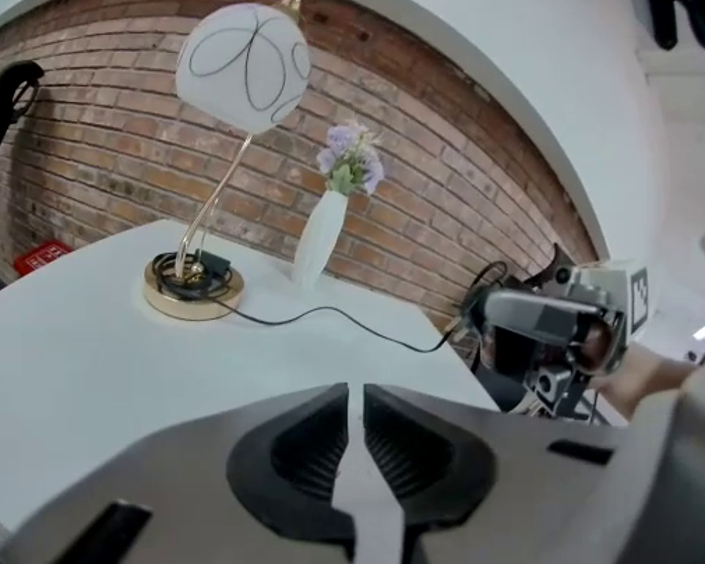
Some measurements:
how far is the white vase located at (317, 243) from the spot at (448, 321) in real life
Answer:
About 62.7cm
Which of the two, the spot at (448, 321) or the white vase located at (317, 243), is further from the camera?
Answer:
The spot at (448, 321)
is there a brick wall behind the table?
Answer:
Yes, there is.
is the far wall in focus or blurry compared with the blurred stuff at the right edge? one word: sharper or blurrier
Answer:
Sharper
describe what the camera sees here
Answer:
A wide-angle view over a gripper's dark jaws shows a white table with a gold-based lamp and a white vase of purple flowers against a brick wall, with a hand holding another gripper device on the right.
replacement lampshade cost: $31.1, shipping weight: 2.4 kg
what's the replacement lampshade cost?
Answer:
The replacement lampshade costs $31.1.
